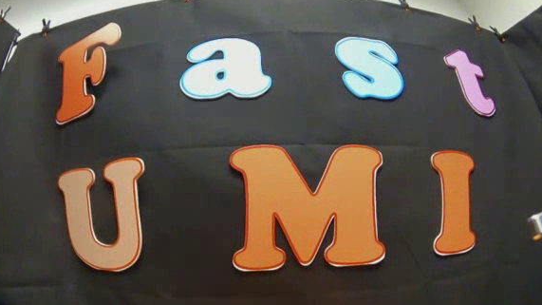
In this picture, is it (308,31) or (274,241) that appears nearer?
(274,241)

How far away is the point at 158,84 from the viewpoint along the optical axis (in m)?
0.801

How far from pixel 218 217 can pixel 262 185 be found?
132 mm

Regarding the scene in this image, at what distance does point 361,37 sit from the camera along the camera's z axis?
2.963 feet

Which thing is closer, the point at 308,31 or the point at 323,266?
the point at 323,266

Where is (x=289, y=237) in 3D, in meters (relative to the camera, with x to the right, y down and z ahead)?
(0.045, 0.215, 0.666)

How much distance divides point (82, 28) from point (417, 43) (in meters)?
1.181

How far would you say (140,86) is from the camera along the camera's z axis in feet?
2.616

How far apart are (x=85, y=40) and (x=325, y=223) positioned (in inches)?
40.37

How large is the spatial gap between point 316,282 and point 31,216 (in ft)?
2.552

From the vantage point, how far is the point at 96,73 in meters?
0.816

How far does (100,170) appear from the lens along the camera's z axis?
2.306 ft

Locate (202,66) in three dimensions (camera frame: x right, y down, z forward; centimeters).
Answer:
(-18.1, -28.8, 82.7)

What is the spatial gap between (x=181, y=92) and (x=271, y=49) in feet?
0.973

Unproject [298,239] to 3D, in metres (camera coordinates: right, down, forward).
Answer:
(0.067, 0.222, 0.665)

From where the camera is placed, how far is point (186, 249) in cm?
64.2

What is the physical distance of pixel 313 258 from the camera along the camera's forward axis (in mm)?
652

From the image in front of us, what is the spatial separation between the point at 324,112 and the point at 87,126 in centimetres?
64.6

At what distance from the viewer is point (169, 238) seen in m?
0.648

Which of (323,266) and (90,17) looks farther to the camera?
(90,17)

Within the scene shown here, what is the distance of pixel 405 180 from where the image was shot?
2.405ft
